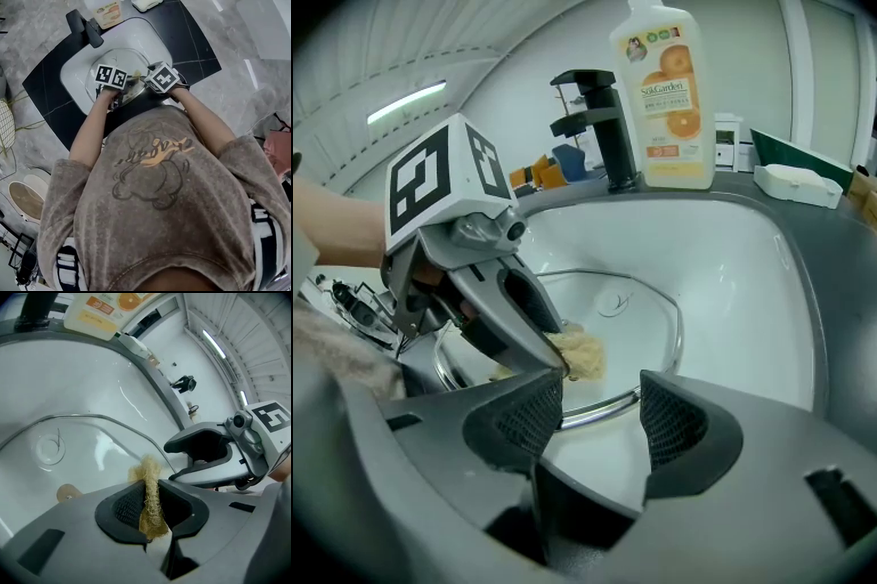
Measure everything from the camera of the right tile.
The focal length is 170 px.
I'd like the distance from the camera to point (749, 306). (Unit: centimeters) I'd say 15.2 centimeters.
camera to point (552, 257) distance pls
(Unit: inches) 14.9 inches.
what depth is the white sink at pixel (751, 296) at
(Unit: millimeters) The white sink at pixel (751, 296) sits about 151 millimeters away.
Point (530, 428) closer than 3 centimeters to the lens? No
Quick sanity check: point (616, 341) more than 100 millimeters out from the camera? Yes
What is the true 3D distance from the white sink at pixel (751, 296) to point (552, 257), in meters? It's about 0.362 meters.
